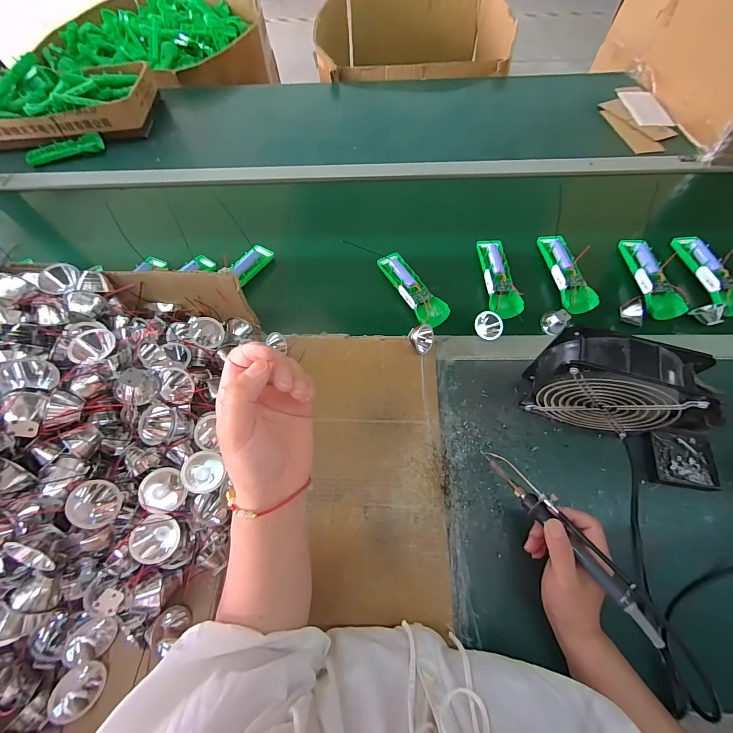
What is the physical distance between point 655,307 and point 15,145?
4.212 ft

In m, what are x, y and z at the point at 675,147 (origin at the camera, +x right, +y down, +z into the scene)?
(0.591, -0.419, 0.636)

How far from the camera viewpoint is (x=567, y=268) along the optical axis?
53.2 cm

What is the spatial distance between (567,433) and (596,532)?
0.148 metres

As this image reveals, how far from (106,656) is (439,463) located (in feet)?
1.282

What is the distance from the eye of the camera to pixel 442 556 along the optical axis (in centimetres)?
37.9

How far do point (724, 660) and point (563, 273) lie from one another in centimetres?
48.0

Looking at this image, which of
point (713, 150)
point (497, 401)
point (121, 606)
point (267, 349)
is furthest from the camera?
point (713, 150)

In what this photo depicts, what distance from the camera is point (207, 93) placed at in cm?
89.9

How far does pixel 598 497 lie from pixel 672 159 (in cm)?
66.6

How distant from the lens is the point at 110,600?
0.309m

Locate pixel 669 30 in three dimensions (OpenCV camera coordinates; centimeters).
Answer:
(59.0, -65.6, 64.8)

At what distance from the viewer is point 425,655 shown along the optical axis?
0.928 ft

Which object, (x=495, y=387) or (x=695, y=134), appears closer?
(x=495, y=387)

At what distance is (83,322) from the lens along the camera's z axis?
382 millimetres

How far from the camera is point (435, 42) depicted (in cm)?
109.7

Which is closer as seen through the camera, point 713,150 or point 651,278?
point 651,278

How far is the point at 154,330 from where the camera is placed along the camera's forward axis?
0.415m

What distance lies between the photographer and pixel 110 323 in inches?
16.55

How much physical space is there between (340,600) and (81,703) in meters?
0.234

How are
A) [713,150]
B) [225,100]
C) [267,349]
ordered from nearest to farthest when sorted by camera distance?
1. [267,349]
2. [713,150]
3. [225,100]

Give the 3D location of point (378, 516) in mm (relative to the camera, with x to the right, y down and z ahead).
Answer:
(15, 181, 400)

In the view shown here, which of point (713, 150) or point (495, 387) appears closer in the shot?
point (495, 387)
